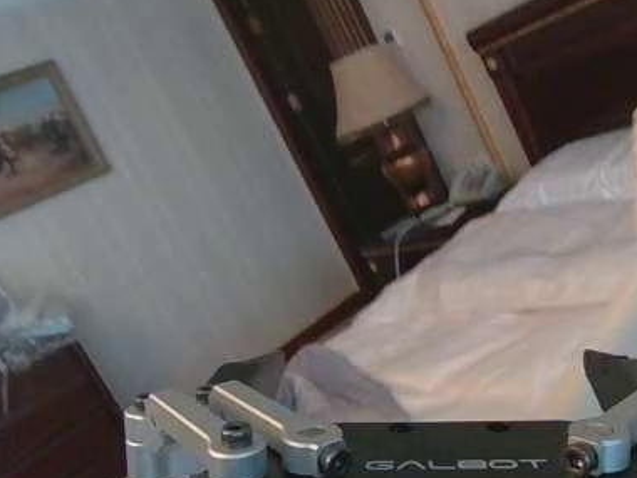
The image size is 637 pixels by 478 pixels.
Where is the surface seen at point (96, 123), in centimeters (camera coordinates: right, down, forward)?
(-112.3, -59.5, 350.8)

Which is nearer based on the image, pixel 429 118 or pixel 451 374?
pixel 451 374

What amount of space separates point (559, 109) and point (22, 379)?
7.622ft

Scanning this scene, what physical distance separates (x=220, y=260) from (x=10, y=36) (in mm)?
1511

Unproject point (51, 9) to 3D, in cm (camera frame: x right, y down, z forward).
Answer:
(-133.6, -116.1, 345.3)

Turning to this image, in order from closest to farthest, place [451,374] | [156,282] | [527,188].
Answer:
[451,374] → [527,188] → [156,282]

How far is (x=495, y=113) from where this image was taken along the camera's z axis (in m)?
2.564

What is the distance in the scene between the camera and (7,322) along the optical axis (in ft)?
9.186

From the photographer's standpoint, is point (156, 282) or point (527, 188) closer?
point (527, 188)

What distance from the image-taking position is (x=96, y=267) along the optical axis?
3447mm

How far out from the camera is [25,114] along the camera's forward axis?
3.351 metres

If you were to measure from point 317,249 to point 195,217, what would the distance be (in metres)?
0.768

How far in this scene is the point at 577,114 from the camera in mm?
2221

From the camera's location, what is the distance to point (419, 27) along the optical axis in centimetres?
267.4

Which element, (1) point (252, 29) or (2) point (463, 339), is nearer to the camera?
(2) point (463, 339)

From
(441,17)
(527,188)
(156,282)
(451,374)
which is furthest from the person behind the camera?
(156,282)

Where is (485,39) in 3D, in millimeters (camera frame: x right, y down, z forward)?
(614, -737, 2355)

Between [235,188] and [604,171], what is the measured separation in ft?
7.856

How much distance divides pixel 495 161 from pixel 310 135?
149.3cm

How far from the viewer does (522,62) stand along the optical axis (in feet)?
7.521

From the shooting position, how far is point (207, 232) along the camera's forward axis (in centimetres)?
372.9

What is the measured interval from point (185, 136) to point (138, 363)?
4.012 feet

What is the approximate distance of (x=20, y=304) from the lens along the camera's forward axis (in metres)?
2.930
